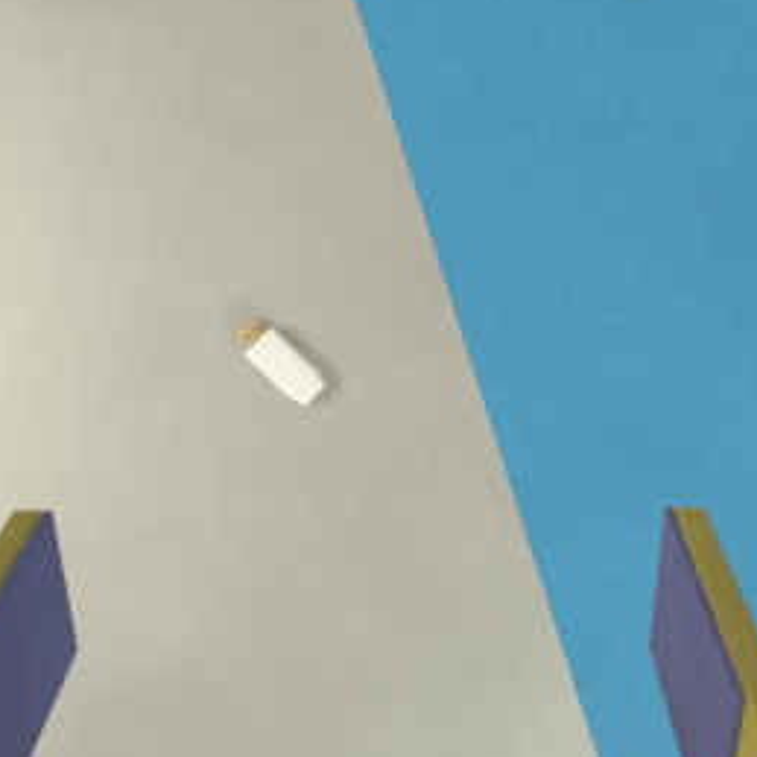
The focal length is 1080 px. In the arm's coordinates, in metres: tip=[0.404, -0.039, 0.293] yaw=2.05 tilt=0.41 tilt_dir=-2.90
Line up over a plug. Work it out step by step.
Plug: at (282, 363)
Going straight down, the gripper lands at: (332, 406)
Error right in the image: about -0.019 m
Error up in the image: about 0.016 m
Image right, in the arm's axes = (cos(yaw), sin(yaw)) = (cos(2.05), sin(2.05)) = (-0.461, 0.887)
Image up, in the arm's axes = (-sin(yaw), cos(yaw)) = (-0.887, -0.461)
Move = error right * image right + error up * image up = -0.019 * (-0.461, 0.887) + 0.016 * (-0.887, -0.461) = (-0.005, -0.024) m
New position = tip + move = (0.404, -0.039) + (-0.005, -0.024) = (0.399, -0.063) m
Length of the move = sqrt((-0.005)^2 + (-0.024)^2) = 0.025 m
Already lined up (within 0.02 m)? 0.025 >= 0.02, so no
